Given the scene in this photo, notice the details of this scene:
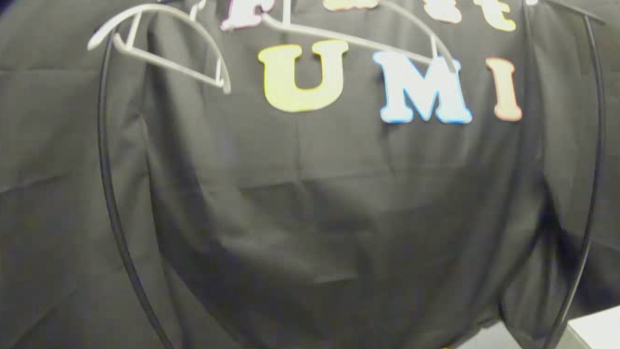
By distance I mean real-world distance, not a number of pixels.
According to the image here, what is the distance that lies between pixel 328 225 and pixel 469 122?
0.596 meters

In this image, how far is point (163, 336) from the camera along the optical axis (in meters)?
0.461

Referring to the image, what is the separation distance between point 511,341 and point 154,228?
60.10 inches

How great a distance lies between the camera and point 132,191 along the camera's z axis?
912 mm

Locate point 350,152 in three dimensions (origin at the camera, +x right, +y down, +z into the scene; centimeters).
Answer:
(12.0, -7.6, 88.7)

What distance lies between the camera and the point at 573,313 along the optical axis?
0.777 meters

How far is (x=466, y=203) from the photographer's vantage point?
2.798ft

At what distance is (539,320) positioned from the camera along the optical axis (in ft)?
2.742

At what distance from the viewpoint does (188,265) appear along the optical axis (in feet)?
3.062

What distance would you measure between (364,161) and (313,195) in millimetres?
193

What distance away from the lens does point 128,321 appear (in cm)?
76.6

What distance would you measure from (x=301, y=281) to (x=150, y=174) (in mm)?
685

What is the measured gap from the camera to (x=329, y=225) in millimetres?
876

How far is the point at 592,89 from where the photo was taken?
74.8 cm

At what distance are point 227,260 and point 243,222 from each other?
0.158 metres

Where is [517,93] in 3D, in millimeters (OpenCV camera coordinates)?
(731, -371, 856)

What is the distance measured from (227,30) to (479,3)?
3.390 ft

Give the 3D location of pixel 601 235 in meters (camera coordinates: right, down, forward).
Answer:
(1.130, 0.225, 0.712)
